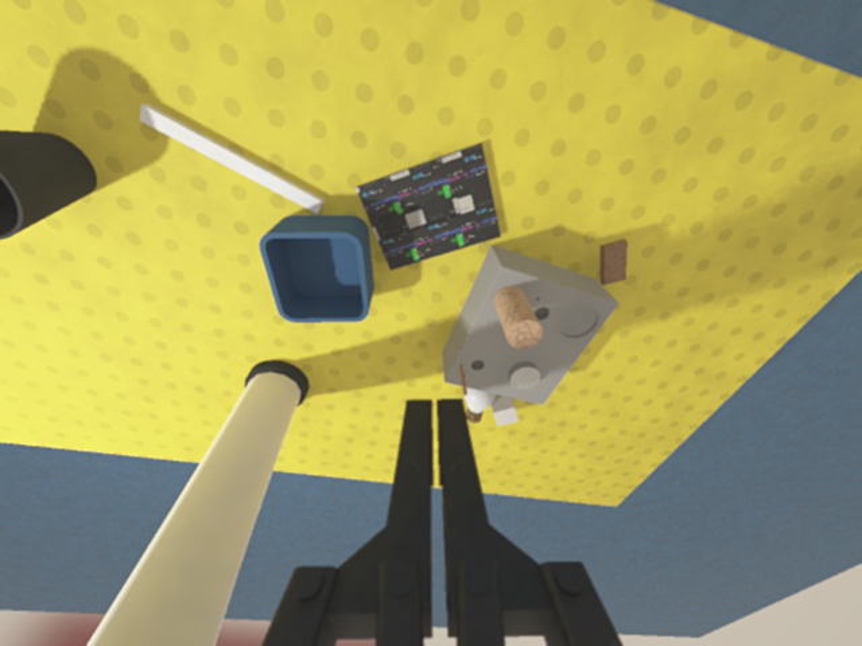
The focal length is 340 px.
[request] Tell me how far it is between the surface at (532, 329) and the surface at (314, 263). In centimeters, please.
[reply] About 26.7 cm.
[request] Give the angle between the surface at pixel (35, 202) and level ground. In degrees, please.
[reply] About 82 degrees.
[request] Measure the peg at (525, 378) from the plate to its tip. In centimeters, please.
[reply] About 1.2 cm.
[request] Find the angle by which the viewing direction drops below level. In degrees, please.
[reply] About 56 degrees.
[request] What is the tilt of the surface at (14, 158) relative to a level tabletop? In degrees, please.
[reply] About 82 degrees.
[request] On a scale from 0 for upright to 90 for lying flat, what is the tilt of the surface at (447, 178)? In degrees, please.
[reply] About 90 degrees.
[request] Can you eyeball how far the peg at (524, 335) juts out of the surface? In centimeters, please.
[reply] About 6.8 cm.
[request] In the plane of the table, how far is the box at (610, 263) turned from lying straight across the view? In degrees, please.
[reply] About 74 degrees.
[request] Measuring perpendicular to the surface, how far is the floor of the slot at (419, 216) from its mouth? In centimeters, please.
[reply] About 0.7 cm.
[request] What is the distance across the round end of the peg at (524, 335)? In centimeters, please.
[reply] About 3.4 cm.
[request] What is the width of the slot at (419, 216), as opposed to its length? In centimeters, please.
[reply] About 2.6 cm.
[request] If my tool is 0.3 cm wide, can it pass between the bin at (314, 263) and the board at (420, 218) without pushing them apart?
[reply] Yes.
